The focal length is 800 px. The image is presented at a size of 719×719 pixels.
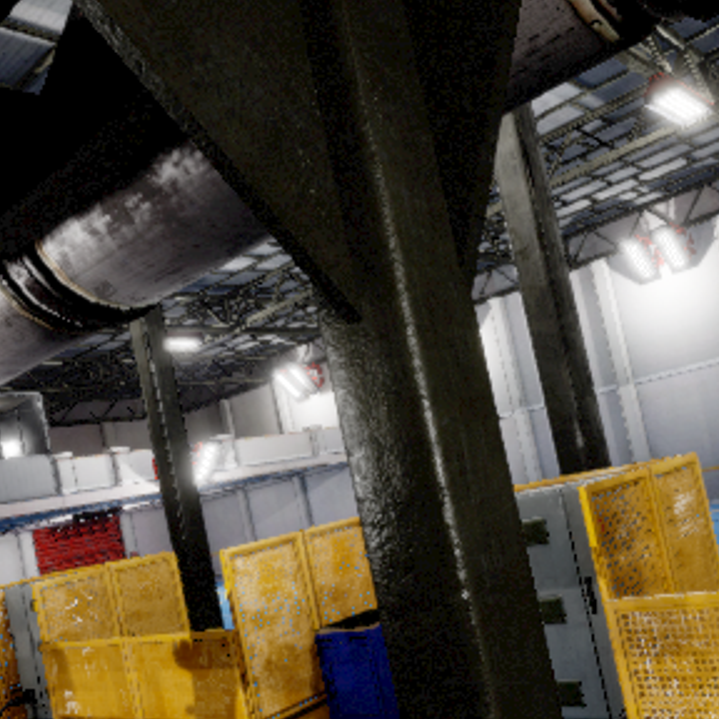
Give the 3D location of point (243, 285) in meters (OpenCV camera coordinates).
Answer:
(-3.19, -2.02, 24.47)

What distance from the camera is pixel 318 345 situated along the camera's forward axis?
3351cm

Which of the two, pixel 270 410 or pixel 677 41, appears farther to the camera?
pixel 270 410

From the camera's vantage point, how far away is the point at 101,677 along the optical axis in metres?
9.39

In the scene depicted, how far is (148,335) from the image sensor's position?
45.3 feet

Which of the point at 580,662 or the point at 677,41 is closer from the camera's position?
the point at 580,662

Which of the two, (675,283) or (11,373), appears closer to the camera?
(11,373)

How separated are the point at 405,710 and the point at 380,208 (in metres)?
0.77

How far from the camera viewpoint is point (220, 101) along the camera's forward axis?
117cm

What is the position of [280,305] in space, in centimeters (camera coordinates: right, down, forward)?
(-203, -139, 2333)

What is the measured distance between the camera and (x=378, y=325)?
1.23 metres

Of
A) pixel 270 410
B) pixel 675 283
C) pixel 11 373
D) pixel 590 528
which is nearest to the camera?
pixel 11 373

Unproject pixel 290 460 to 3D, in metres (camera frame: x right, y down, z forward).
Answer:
(-2.31, 3.82, 29.62)

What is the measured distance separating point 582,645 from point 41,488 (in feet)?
66.0

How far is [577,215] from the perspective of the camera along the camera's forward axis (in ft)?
77.1

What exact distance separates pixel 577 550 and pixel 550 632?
811 millimetres

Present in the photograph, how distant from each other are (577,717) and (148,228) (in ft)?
19.3

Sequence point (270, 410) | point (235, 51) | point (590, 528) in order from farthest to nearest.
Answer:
point (270, 410) > point (590, 528) > point (235, 51)

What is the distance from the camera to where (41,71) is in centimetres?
1220

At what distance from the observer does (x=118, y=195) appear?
2193 mm

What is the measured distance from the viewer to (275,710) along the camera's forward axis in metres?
7.67

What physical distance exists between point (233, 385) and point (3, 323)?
115ft

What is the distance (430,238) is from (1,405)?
25.7 metres
